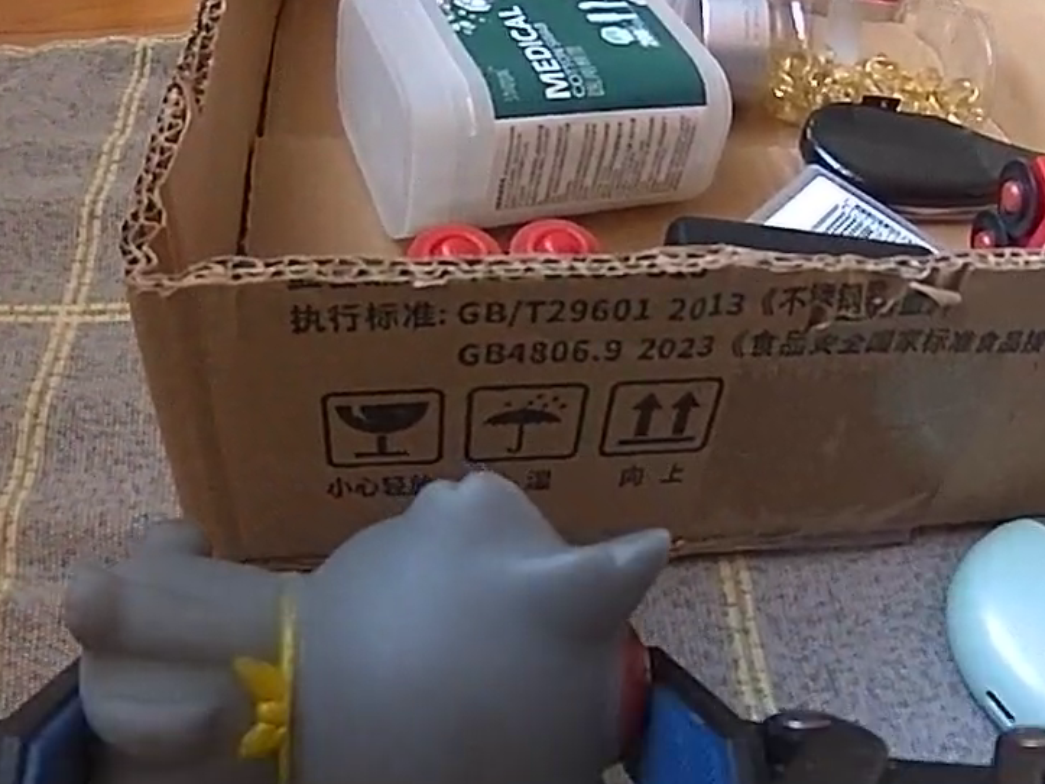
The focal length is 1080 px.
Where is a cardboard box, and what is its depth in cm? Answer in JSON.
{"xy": [740, 381], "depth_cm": 17.5}
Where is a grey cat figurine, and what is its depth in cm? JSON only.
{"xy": [393, 692], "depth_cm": 11.6}
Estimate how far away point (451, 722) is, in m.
0.116
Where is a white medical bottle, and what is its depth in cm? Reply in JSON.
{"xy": [523, 99], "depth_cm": 22.5}
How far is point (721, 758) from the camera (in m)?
0.104
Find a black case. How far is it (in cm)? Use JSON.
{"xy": [899, 156], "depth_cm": 26.0}
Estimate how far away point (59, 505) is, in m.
0.222
